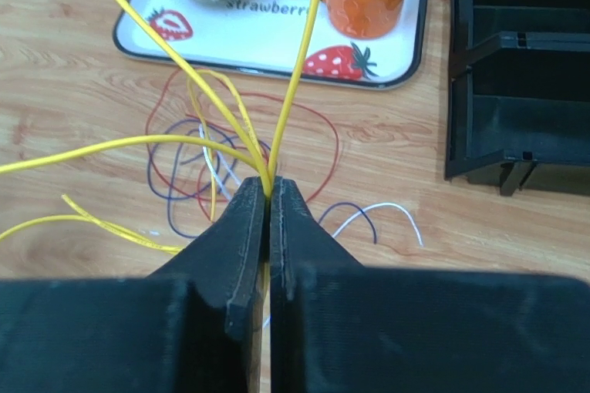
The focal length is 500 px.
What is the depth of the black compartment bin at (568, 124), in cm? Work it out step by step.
Physical span ~ 12.8 cm
Opposite edges: (574, 192), (583, 44)
Span in the image = sqrt((583 - 574)**2 + (192 - 44)**2) = 148 px
Distance = focal length * physical span / span in the image = 500 * 12.8 / 148 = 43.2 cm
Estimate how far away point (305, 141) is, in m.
0.508
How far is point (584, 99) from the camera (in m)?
0.480
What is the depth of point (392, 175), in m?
0.478
